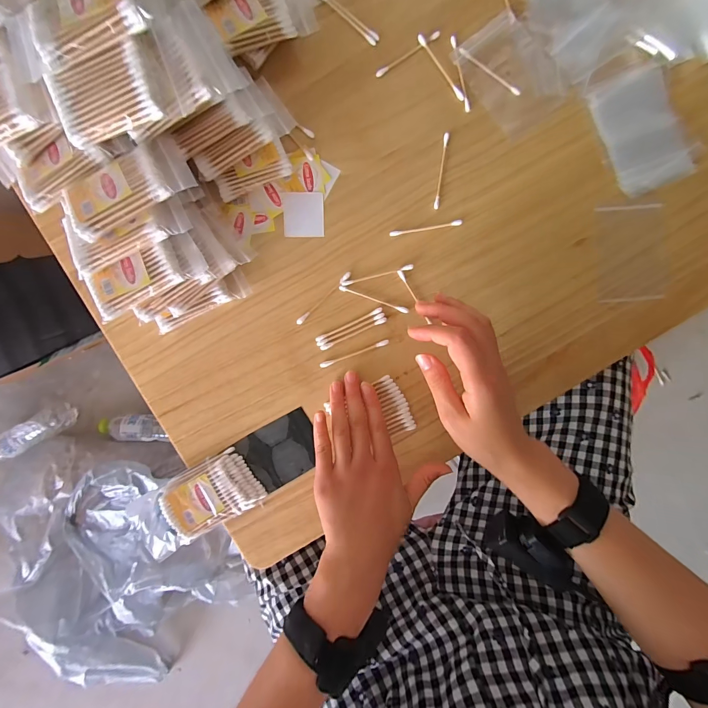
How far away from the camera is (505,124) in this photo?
1.120ft

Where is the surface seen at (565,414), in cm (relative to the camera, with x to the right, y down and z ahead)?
(23.4, 6.7, 38.7)

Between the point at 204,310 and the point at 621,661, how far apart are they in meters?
0.48

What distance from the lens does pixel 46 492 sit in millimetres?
760

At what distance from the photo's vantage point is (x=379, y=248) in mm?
344

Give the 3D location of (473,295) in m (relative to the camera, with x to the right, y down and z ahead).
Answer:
(0.119, -0.059, 0.348)

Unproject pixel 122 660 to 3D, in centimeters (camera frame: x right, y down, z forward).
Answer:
(-53.9, 71.4, 81.4)

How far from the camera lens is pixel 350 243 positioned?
34.4 centimetres

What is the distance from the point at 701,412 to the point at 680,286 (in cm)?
86.2

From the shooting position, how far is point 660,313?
13.91 inches

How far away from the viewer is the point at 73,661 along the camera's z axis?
0.79 metres

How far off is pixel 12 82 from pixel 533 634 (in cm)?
59.3

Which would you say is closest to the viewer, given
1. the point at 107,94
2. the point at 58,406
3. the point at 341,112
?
the point at 107,94

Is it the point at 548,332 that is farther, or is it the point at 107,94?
the point at 548,332

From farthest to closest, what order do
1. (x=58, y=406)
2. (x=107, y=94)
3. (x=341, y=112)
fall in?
1. (x=58, y=406)
2. (x=341, y=112)
3. (x=107, y=94)

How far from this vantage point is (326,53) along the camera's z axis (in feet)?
1.10

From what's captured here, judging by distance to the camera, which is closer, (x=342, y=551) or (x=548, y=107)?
(x=342, y=551)

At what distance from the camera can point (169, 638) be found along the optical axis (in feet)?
2.94

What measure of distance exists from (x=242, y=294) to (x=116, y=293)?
10.1 cm

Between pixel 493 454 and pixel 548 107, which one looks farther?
pixel 548 107

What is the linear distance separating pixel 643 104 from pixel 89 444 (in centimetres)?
109.9

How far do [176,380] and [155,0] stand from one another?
298mm

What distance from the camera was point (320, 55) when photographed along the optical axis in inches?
13.18
